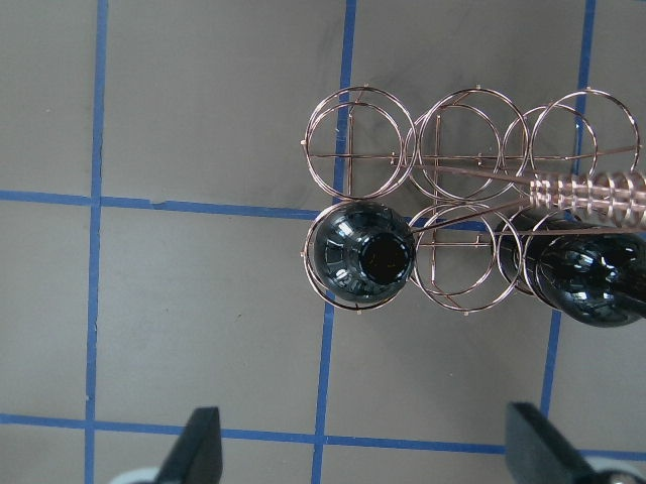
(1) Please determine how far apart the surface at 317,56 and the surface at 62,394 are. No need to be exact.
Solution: About 44 centimeters apart.
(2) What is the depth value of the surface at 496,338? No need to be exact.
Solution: I'd estimate 49 centimeters.
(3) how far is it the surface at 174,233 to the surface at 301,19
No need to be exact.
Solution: The distance is about 25 centimeters.
